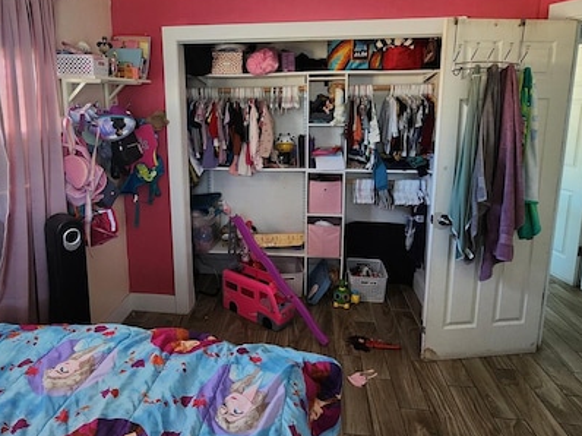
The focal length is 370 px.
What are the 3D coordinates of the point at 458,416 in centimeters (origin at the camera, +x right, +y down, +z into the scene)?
(84, 98, 215)

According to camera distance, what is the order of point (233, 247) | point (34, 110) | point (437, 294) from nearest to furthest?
point (34, 110) → point (437, 294) → point (233, 247)

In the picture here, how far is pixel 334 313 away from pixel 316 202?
85 cm

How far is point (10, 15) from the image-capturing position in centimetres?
140

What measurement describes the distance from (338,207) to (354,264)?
640 millimetres

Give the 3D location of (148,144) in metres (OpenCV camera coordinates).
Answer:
(-0.98, -0.51, 2.38)

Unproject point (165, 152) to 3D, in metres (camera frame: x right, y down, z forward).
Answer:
(-0.91, -0.48, 2.54)

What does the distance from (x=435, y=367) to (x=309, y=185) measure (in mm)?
1445

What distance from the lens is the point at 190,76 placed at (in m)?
2.70

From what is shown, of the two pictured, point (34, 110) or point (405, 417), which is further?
point (405, 417)

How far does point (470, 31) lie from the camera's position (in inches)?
79.5

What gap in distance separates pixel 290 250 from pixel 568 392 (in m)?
1.85

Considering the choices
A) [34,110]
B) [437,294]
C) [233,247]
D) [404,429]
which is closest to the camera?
[34,110]

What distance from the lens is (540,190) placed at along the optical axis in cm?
232

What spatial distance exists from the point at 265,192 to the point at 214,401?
2150 millimetres

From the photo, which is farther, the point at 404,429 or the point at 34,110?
the point at 404,429

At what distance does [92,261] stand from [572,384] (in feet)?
9.70

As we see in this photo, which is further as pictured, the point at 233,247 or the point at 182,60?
the point at 233,247

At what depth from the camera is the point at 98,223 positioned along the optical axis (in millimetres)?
2059

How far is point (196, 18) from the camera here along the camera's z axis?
88.9 inches

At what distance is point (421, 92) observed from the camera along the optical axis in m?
2.80

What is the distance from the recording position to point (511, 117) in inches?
79.0

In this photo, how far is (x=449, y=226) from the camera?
7.62 feet
